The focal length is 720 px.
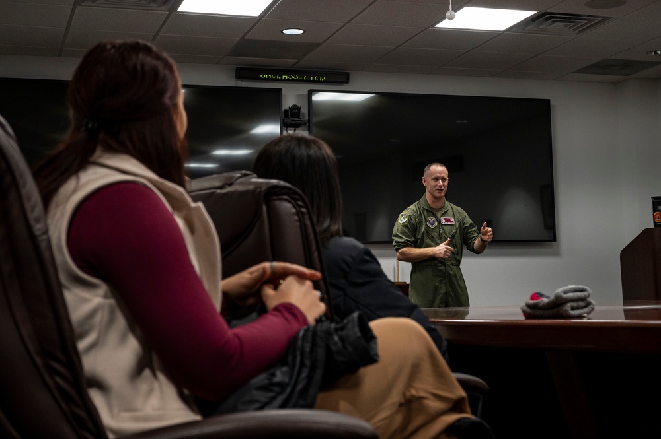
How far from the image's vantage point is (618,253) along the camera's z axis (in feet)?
23.3

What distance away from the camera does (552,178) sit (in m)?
6.75

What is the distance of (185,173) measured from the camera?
129 centimetres

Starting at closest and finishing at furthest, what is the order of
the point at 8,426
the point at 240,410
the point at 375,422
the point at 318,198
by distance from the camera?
1. the point at 8,426
2. the point at 240,410
3. the point at 375,422
4. the point at 318,198

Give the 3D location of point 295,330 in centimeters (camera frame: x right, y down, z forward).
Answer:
(-6, 18, 117)

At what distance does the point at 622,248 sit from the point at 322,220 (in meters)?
5.83

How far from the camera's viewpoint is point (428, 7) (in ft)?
15.9

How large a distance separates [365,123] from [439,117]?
2.29ft

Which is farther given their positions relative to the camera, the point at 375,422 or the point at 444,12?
the point at 444,12

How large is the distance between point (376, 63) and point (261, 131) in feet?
3.80

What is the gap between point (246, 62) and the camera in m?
6.07

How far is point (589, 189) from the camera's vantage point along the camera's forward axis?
7.00 metres

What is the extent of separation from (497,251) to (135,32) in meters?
3.69

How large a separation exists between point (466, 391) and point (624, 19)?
446 centimetres

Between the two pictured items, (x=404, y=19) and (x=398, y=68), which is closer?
(x=404, y=19)

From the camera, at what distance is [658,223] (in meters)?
5.94

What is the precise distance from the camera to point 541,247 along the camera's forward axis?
6820 mm

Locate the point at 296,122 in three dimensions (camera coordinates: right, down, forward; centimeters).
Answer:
(-29, -84, 620)

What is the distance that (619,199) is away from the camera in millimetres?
7098

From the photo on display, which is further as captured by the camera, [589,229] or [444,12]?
[589,229]

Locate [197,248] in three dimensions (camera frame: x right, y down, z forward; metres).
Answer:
(-0.21, 0.05, 1.16)

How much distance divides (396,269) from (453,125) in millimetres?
1415

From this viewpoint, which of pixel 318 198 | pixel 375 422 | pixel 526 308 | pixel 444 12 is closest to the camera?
pixel 375 422
